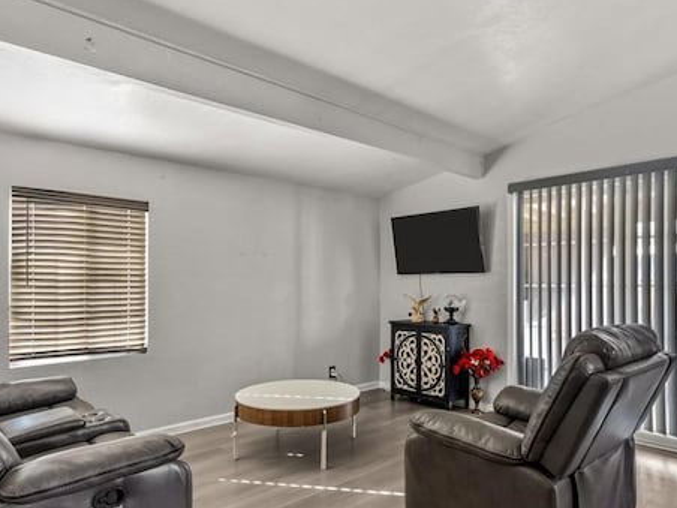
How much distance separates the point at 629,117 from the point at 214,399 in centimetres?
420

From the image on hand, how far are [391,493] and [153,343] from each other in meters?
2.27

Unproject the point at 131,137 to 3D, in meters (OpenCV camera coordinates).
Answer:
(-1.47, -0.83, 3.57)

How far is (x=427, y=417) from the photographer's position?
2.26 meters

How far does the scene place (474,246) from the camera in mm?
4747

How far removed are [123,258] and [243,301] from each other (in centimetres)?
111

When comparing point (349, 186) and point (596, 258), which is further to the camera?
point (349, 186)

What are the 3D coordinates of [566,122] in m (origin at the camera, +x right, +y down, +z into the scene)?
(2.00, -1.15, 4.21)

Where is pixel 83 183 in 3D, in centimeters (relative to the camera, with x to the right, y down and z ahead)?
(-188, -51, 371)

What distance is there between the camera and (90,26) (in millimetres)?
2239

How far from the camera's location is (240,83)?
281cm

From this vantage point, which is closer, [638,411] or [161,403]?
[638,411]

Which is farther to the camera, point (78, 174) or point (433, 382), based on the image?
point (433, 382)

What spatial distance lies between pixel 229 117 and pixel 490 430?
2546 mm

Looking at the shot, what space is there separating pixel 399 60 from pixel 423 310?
298 cm

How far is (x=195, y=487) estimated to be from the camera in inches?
116

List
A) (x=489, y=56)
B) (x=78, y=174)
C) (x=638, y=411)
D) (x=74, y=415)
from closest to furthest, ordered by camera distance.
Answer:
(x=638, y=411) → (x=74, y=415) → (x=489, y=56) → (x=78, y=174)

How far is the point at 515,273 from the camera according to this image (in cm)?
450

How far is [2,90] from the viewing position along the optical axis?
9.14 ft

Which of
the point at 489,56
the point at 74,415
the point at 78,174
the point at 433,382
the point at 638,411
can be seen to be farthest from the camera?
the point at 433,382

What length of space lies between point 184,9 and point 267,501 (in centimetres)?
262

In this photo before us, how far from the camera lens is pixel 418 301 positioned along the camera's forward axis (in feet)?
17.1

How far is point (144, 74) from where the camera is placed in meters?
2.43
